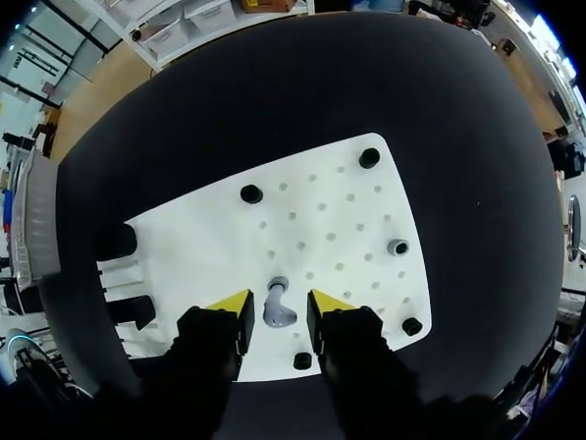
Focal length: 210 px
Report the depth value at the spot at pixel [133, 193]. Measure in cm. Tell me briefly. From the viewpoint of this photo, the spot at pixel [133, 193] is 15.4 cm away.
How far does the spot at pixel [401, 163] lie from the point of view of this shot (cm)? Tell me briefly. The spot at pixel [401, 163] lies at roughly 13.3 cm from the camera.
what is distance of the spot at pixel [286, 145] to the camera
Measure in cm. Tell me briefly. The spot at pixel [286, 145] sits 14.1 cm from the camera.
